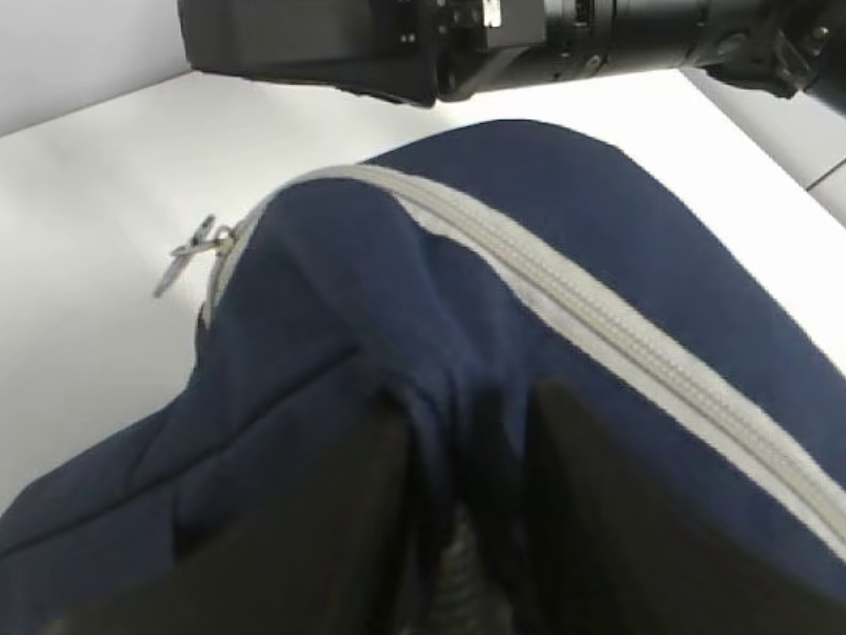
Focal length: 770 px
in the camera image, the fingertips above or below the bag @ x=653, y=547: above
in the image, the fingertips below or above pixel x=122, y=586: above
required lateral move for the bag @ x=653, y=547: right
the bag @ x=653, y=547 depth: 75 millimeters
